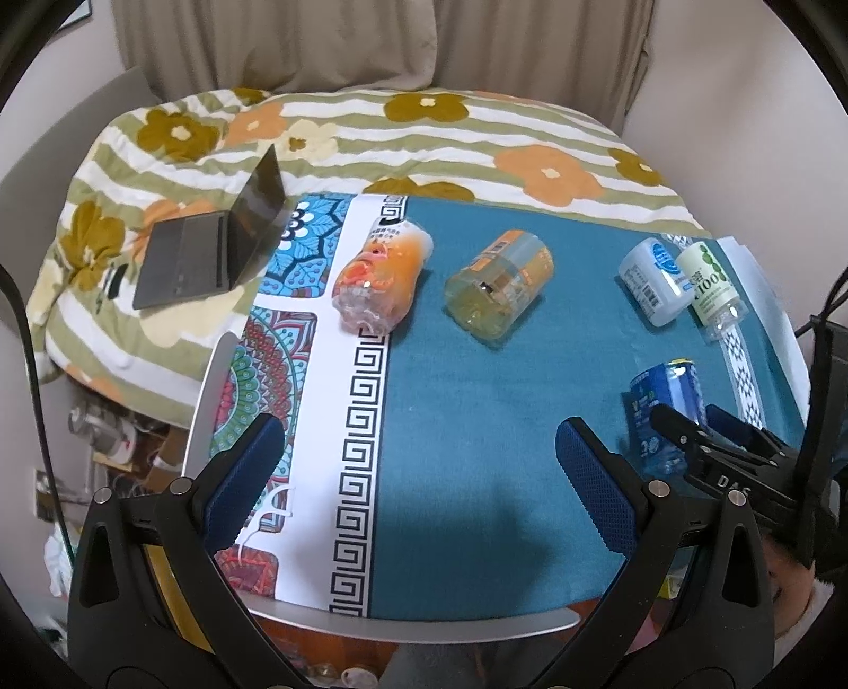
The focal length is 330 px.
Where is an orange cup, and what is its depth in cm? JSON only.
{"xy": [385, 281], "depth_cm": 22.1}
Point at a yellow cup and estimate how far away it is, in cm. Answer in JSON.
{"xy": [498, 292], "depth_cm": 21.9}
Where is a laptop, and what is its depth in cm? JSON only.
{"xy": [218, 249], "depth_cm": 56.4}
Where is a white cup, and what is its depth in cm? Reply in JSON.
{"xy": [655, 286], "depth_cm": 25.0}
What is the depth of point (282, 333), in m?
0.257
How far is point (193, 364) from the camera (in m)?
0.466
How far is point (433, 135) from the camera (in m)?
0.766
